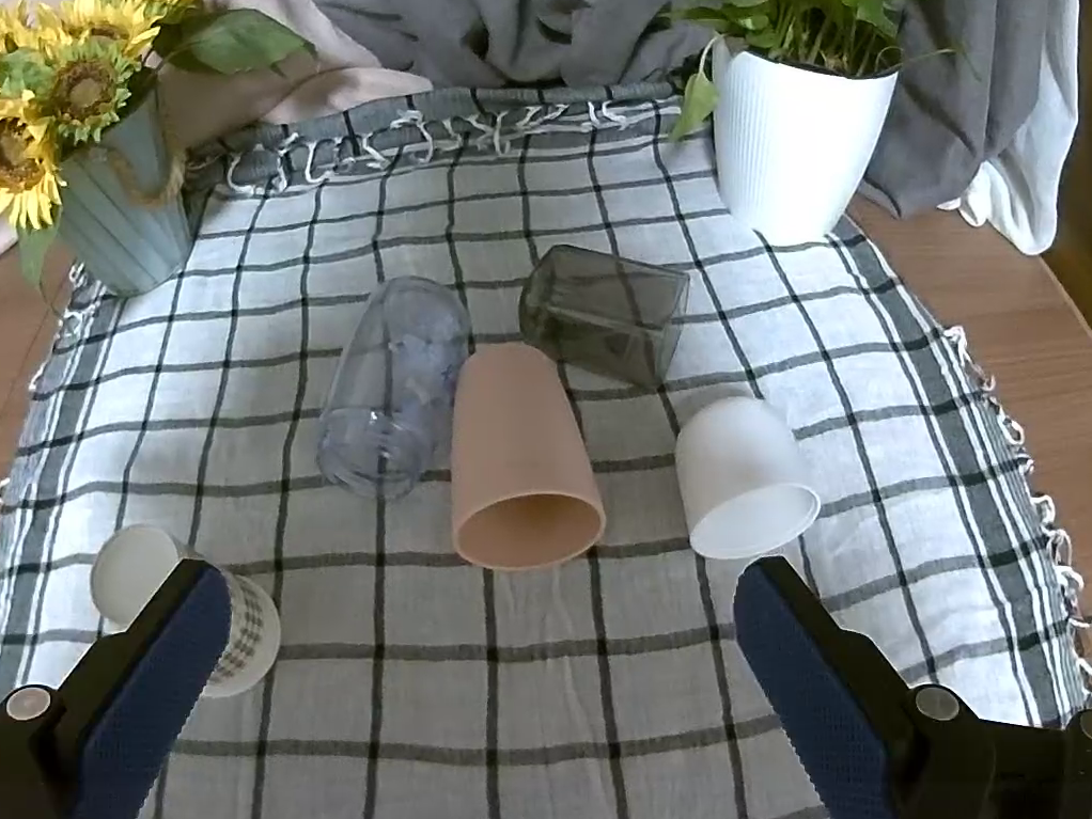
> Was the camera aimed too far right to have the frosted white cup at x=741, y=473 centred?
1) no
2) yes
1
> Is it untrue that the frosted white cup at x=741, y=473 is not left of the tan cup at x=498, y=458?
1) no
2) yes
1
